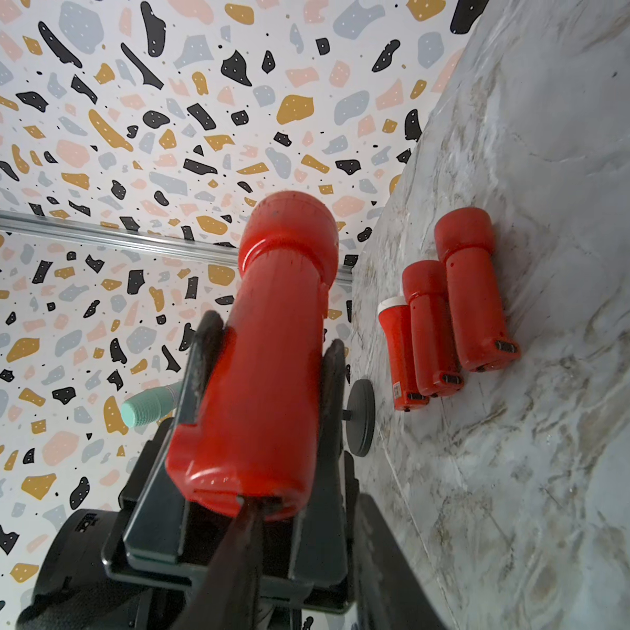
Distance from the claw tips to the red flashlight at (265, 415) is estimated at 28 mm.
